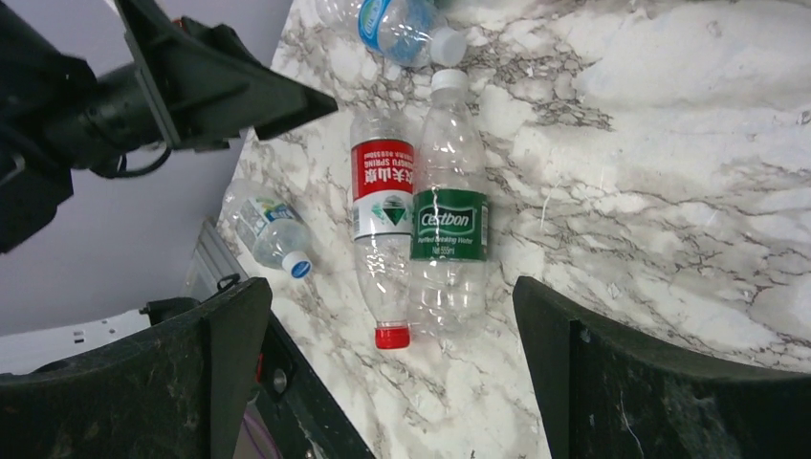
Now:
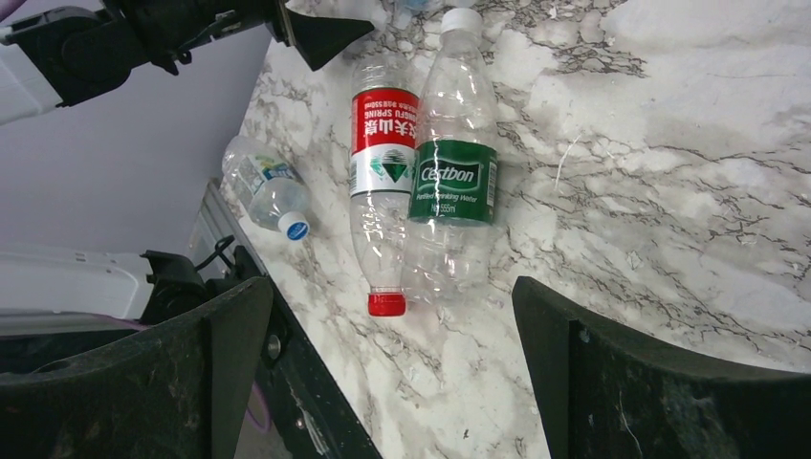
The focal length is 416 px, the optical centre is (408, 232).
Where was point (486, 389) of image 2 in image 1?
[489, 412]
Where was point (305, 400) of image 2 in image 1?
[313, 431]
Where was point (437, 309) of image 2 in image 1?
[439, 339]
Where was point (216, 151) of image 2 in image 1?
[212, 191]
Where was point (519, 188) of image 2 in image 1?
[509, 227]
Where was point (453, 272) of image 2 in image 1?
[453, 304]
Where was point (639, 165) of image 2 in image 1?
[612, 207]
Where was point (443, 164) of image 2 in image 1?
[441, 211]
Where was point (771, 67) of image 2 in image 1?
[714, 126]
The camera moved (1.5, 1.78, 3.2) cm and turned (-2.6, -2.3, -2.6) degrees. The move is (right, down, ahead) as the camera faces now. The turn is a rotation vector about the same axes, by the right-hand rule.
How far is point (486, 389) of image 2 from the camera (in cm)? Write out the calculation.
Same point in image 1: (489, 412)
Lens distortion: small
Corrected for the turn = (489, 412) rotated by (2.6, 2.3, 2.6) degrees = (497, 395)
Parallax in x = 497 − 486 = 11 px
Pixels from centre = 497 − 408 = 89 px
Depth = (focal length × move right − pixels from centre × move ahead) / parallax = (416 × 1.5 − 89 × 3.2) / 11 = (624 − 284.8) / 11 = 339.2 / 11 = 30.8 cm
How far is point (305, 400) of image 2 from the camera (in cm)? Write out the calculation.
Same point in image 1: (313, 431)
Lens distortion: small
Corrected for the turn = (313, 431) rotated by (2.6, 2.3, 2.6) degrees = (324, 403)
Parallax in x = 324 − 305 = 19 px
Pixels from centre = 324 − 408 = -84 px
Depth = (focal length × move right − pixels from centre × move ahead) / parallax = (416 × 1.5 − (-84) × 3.2) / 19 = (624 − (-268.8)) / 19 = 892.8 / 19 = 47.0 cm
